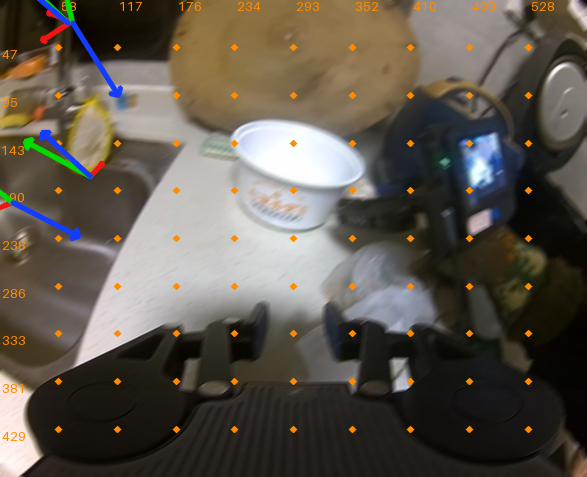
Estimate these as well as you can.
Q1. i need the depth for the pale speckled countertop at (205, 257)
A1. 0.255 m

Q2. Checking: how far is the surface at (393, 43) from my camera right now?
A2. 0.323 m

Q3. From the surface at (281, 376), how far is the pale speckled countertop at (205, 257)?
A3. 0.131 m

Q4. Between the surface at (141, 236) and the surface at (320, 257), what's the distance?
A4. 0.190 m

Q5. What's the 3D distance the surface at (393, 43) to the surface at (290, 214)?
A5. 0.322 m

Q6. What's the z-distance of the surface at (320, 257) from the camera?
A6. 0.294 m

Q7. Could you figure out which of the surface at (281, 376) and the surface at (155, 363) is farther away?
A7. the surface at (281, 376)

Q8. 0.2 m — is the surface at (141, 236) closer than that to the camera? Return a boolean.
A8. false

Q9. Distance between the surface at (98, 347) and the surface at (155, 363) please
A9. 0.158 m

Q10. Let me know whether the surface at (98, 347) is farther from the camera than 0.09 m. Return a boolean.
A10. true

